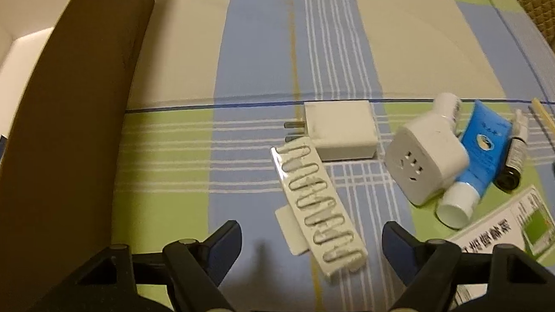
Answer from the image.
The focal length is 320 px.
Q: Of the two ends of the x-interval covering the white square charger and the white cube socket adapter, which, left or right, is set by the white cube socket adapter?
A: right
Q: If a hand at the photo's centre reaches for the white cube socket adapter, does it go left or right?
A: right
